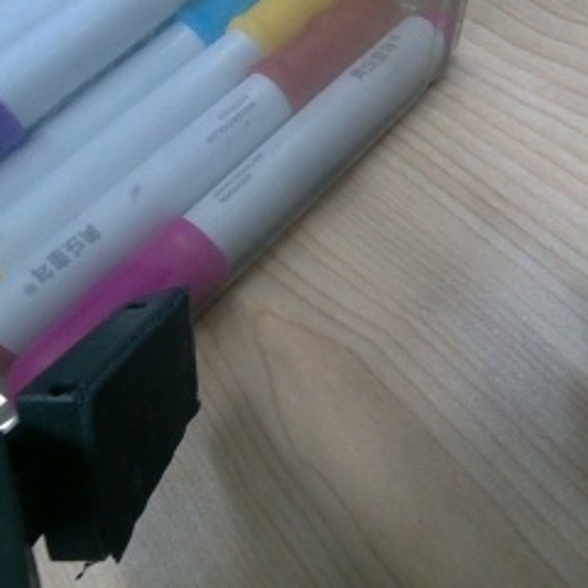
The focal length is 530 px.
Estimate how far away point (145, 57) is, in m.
0.127
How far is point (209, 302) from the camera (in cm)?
12.3
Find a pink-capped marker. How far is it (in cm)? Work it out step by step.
Position in the image: (197, 251)
Edges: (213, 189), (261, 244)
Apparent size = sqrt((261 - 213)^2 + (244 - 189)^2) = 73 px
True size: about 1.6 cm
Distance from the camera = focal length * true size / apparent size = 530 * 1.6 / 73 = 11.6 cm
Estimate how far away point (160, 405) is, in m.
0.079
